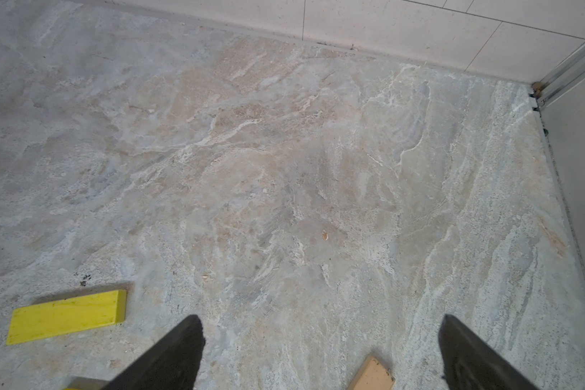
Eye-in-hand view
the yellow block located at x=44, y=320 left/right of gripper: Left.
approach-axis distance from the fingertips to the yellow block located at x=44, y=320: 8.9 centimeters.
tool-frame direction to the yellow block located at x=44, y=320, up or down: Down.
